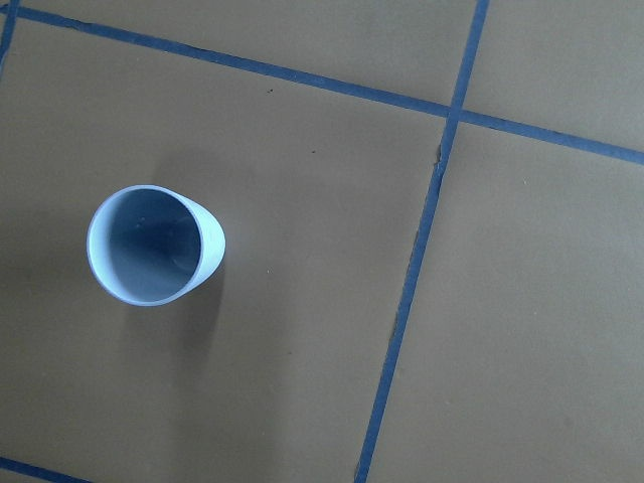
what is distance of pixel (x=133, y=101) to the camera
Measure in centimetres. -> 41 cm
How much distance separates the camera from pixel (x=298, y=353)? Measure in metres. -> 0.41 m
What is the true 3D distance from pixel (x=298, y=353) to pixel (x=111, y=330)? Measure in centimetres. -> 17 cm
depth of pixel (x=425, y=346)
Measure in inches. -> 16 in
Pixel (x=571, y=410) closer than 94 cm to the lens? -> yes
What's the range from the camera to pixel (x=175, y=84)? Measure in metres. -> 0.41 m
